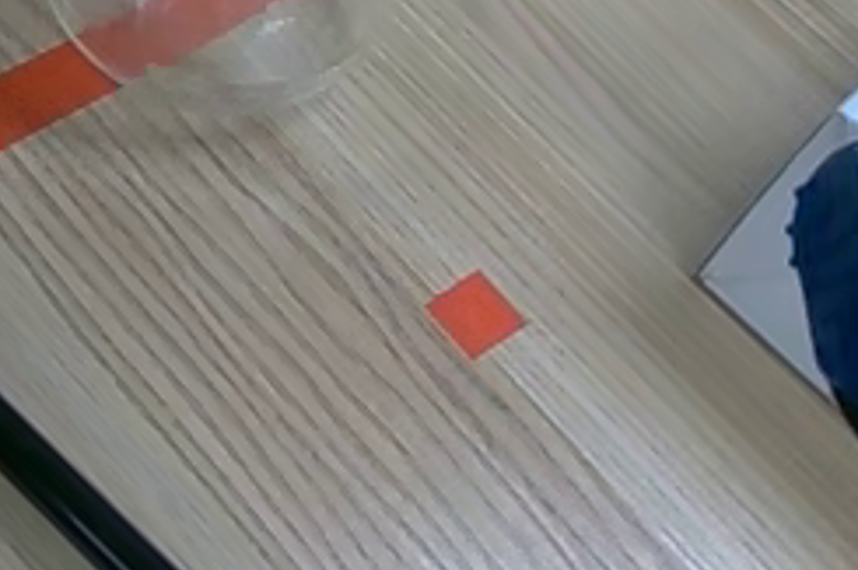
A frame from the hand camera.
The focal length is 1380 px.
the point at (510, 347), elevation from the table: 0 inches
